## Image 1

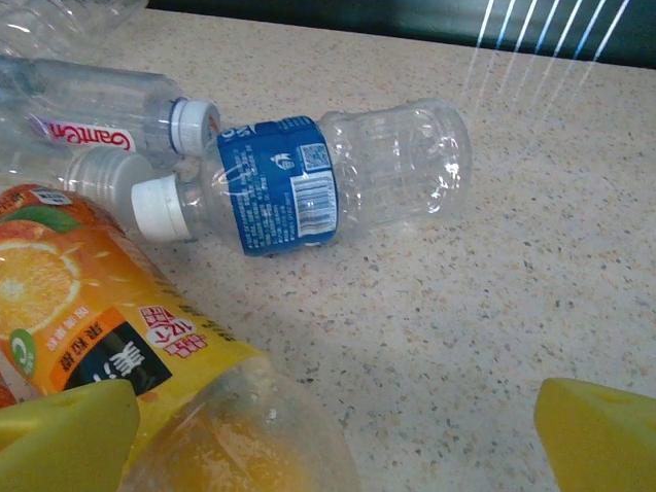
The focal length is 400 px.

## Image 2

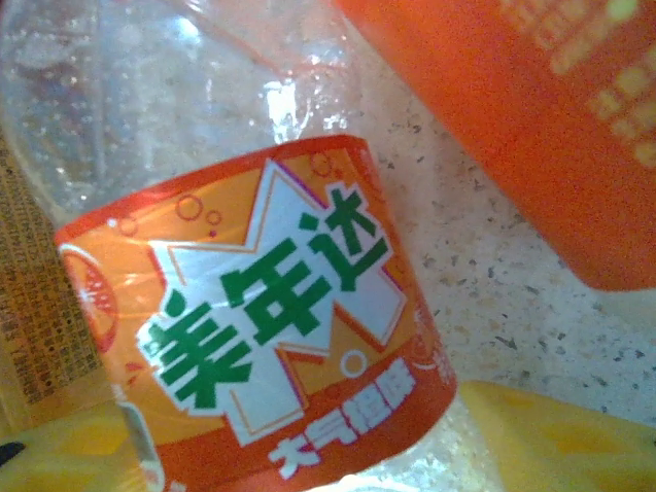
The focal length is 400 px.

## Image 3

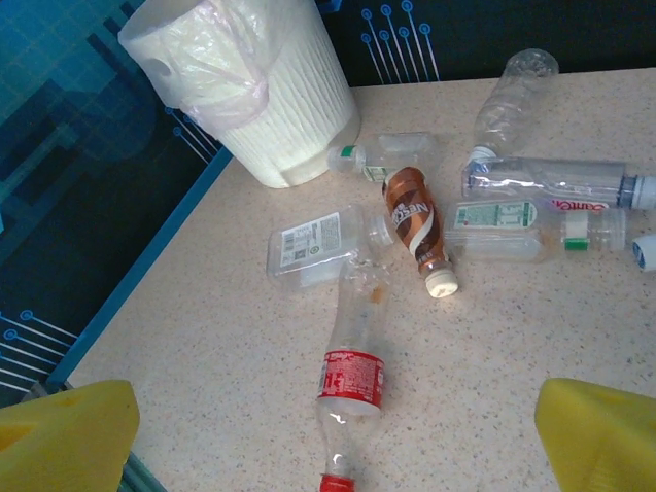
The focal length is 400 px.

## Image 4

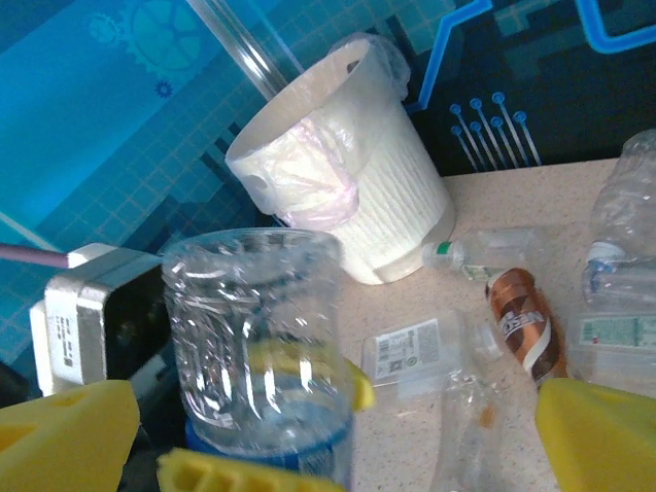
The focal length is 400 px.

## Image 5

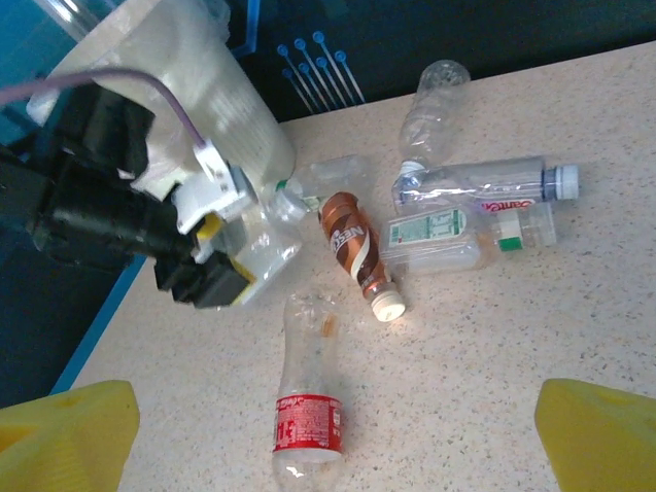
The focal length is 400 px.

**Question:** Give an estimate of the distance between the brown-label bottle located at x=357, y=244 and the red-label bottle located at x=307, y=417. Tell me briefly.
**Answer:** approx 18.3 centimetres

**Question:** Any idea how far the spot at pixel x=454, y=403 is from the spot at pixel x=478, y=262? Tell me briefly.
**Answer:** 13.3 centimetres or so.

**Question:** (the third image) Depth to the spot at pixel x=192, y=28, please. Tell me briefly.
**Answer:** 45.8 centimetres, roughly.

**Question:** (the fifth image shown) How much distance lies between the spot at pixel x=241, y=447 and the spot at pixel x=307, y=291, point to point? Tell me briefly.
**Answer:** Straight line: 19.1 centimetres.

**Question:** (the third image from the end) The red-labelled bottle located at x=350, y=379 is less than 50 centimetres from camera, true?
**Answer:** Yes.

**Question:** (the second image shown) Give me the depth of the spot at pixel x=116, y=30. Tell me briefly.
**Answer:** It's roughly 10.4 centimetres from the lens.

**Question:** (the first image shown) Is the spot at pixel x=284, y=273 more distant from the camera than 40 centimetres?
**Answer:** No.

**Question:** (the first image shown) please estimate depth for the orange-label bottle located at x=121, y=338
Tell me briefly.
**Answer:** It's about 12.1 centimetres away.

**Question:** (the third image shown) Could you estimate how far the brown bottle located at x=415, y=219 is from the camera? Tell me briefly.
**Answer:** Estimated at 45.5 centimetres.

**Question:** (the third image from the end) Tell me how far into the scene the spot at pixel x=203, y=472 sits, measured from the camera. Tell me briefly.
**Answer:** Roughly 45.2 centimetres.

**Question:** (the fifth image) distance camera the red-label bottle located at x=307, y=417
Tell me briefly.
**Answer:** I'd say 34.9 centimetres.

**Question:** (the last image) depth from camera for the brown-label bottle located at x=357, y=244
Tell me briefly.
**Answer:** Roughly 44.0 centimetres.

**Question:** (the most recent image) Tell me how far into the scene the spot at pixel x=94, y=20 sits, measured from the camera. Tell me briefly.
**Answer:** Maybe 72.4 centimetres.

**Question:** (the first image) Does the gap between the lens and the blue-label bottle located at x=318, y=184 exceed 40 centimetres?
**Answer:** No.

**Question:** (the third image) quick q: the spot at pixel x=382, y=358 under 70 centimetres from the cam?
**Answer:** Yes.

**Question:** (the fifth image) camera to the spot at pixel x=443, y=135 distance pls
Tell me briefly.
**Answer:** Estimated at 50.0 centimetres.

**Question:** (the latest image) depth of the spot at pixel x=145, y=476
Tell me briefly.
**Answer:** I'd say 47.7 centimetres.

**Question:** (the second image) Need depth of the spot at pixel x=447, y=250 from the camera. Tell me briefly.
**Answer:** Estimated at 9.7 centimetres.

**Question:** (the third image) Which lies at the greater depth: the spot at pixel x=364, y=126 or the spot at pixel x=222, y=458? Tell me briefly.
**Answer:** The spot at pixel x=364, y=126 lies farther out.

